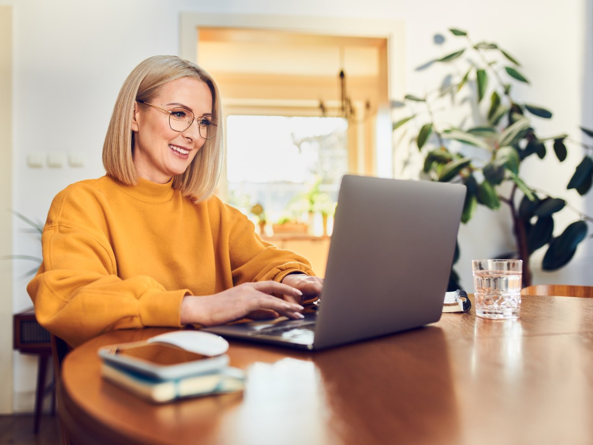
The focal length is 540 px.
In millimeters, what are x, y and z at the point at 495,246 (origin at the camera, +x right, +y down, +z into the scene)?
(1255, 151, 3430)

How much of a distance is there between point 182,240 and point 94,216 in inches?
10.3

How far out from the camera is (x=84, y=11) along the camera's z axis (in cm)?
321

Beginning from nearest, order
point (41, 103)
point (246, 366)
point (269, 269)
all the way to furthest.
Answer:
point (246, 366) → point (269, 269) → point (41, 103)

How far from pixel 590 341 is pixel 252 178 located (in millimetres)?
5758

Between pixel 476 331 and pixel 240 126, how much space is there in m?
5.82

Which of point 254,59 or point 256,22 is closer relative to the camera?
point 256,22

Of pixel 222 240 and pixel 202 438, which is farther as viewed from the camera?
pixel 222 240

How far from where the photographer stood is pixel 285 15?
3342mm

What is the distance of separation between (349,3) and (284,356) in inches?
123

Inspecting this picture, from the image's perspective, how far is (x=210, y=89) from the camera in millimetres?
1561

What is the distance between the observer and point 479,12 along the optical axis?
11.5 feet

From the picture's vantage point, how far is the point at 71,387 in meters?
0.59

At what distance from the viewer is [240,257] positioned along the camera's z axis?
1525mm

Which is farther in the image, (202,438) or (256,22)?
(256,22)

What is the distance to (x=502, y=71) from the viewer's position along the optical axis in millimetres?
3512

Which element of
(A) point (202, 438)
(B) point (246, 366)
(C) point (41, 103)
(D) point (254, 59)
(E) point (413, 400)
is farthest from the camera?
(D) point (254, 59)

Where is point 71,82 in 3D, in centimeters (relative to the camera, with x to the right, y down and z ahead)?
(-132, -82, 319)

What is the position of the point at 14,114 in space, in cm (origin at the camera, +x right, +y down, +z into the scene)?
(-163, -62, 314)

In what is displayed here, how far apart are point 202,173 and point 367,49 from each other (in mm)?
4232

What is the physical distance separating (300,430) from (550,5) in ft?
12.5

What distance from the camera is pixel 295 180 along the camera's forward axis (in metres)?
6.56

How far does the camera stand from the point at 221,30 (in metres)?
3.34
